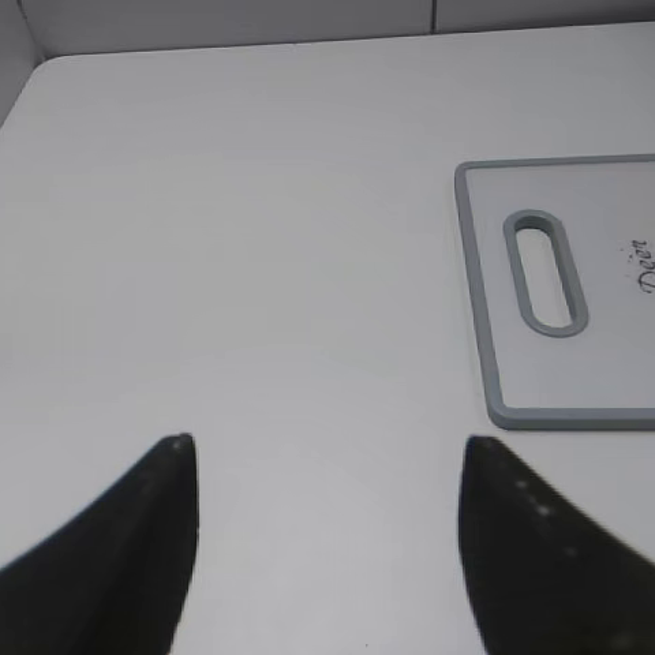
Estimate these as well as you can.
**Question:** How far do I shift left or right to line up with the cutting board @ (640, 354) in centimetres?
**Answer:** right: 18.4

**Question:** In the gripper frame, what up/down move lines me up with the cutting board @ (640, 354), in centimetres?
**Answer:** down: 8.9

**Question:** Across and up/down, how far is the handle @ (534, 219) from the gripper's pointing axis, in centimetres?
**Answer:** right: 14.8, then down: 3.3

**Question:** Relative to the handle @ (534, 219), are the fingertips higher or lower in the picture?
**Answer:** lower

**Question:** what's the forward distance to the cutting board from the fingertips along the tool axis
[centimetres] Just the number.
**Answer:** 25.5

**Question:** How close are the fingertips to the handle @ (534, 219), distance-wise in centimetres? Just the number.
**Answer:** 39.0

